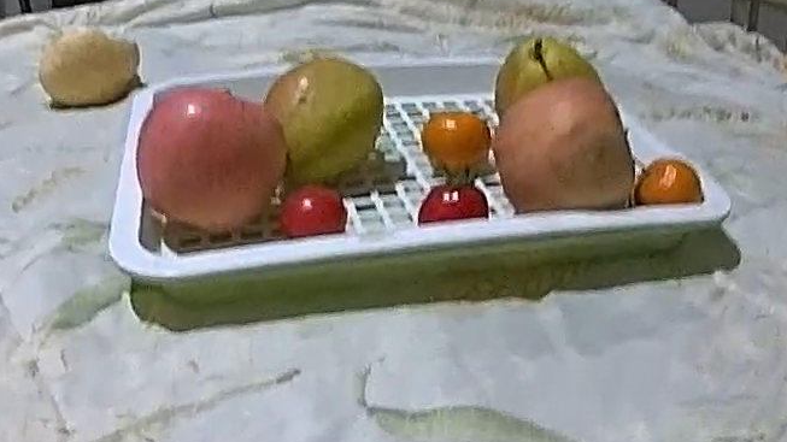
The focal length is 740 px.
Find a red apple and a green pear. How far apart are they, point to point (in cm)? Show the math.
Red apple: pixel (207, 157), depth ≈ 33.4 cm
Green pear: pixel (326, 117), depth ≈ 38.7 cm
Gap in the image plane ≈ 6.2 cm
Depth gap = 38.7 − 33.4 = 5.3 cm
Straight-line distance = √(gap in the image plane² + depth gap²) = √(6.2² + 5.3²) = 8.2 cm
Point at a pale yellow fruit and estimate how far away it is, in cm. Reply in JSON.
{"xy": [83, 65], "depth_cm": 55.8}
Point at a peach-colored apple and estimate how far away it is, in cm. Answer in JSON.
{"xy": [563, 146], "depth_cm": 32.8}
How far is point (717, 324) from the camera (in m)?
0.31
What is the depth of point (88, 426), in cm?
26.5
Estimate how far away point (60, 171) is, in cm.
45.3
